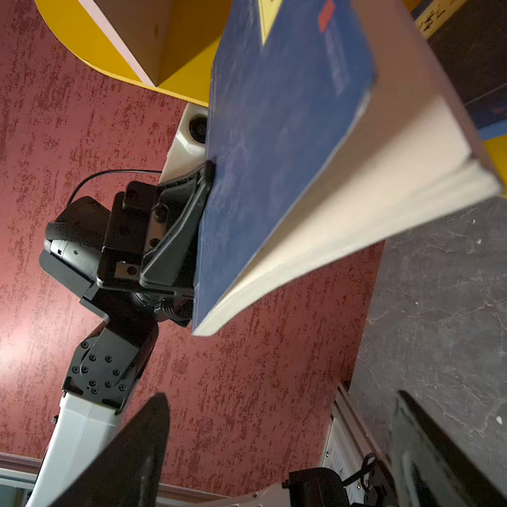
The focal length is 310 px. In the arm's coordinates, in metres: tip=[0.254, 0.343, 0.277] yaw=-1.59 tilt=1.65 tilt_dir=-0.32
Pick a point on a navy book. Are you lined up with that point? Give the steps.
Navy book: pixel (292, 131)
Going straight down, the gripper lands: right of the image
Offset right in the image ≈ 0.075 m (as if seen from straight overhead; perspective puts the point's pixel left of the landing spot)
Offset up in the image ≈ -0.006 m
Image right, in the arm's axes = (cos(yaw), sin(yaw)) = (cos(-1.59), sin(-1.59)) = (-0.019, -1.000)
Image up, in the arm's axes = (-sin(yaw), cos(yaw)) = (1.000, -0.019)
Move = offset right * image right + offset up * image up = 0.075 * (-0.019, -1.000) + (-0.006) * (1.000, -0.019) = (-0.007, -0.075) m
New position = tip + move = (0.254, 0.343) + (-0.007, -0.075) = (0.247, 0.268) m
Distance to move = sqrt((-0.007)^2 + (-0.075)^2) = 0.075 m
Lined up (within 0.02 m)? 0.075 >= 0.02, so no
